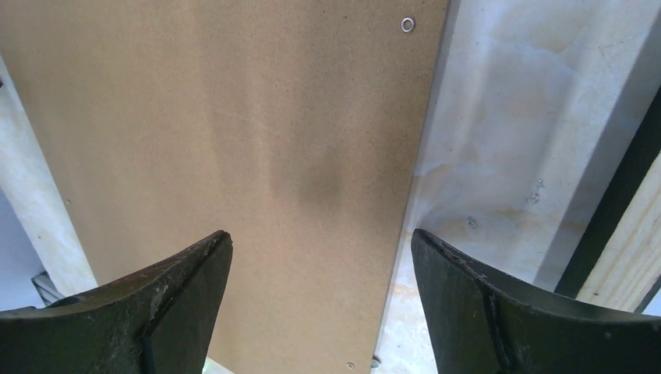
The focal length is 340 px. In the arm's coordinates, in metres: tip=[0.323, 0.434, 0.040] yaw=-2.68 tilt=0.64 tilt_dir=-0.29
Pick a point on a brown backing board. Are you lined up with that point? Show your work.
Brown backing board: at (226, 113)
Spot straight below the gripper: (341, 216)
Offset right in the picture ~ -0.064 m
Offset up in the picture ~ 0.044 m
Picture right, in the arm's axes = (cos(yaw), sin(yaw)) = (cos(-2.68), sin(-2.68)) = (-0.895, -0.445)
Picture up, in the arm's axes = (-sin(yaw), cos(yaw)) = (0.445, -0.895)
Move = offset right * picture right + offset up * picture up = -0.064 * (-0.895, -0.445) + 0.044 * (0.445, -0.895) = (0.077, -0.011) m
Target = tip + move = (0.323, 0.434) + (0.077, -0.011) = (0.400, 0.423) m
Distance to move = sqrt(0.077**2 + (-0.011)**2) = 0.078 m
Lined up (within 0.02 m)? 0.078 >= 0.02, so no
